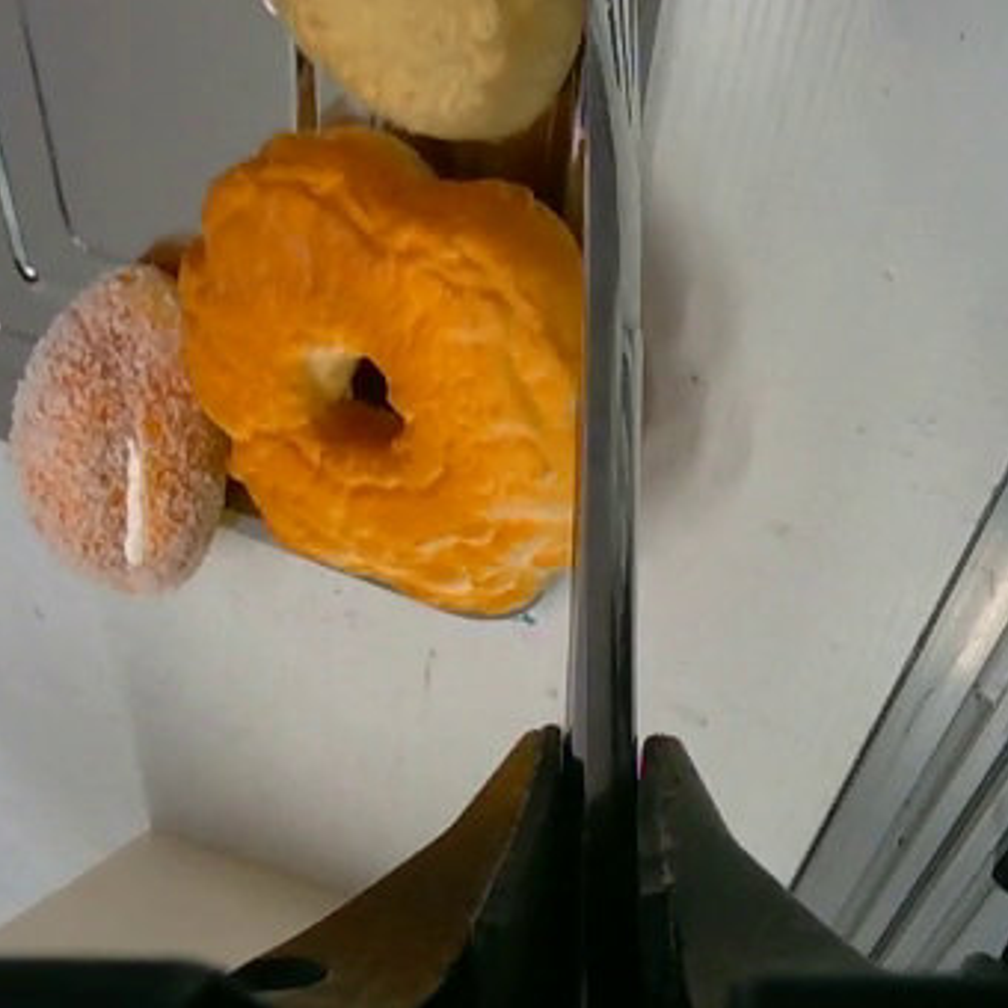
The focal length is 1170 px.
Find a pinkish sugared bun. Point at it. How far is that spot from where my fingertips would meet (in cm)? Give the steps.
Where the fingertips would meet: pixel (603, 761), depth ~ 14.9 cm
Pinkish sugared bun: pixel (114, 449), depth ~ 33.6 cm
Forward = object depth - fingertip depth = 33.6 - 14.9 = 18.7 cm
Right of the fingertips ~ -15.1 cm
Down from the fingertips ~ -7.0 cm
Distance = sqrt(forward**2 + right**2 + down**2) = sqrt(18.7**2 + (-15.1)**2 + (-7.0)**2) = 25.0 cm
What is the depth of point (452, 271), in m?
0.263
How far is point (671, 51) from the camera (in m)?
0.260
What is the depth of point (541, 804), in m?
0.117
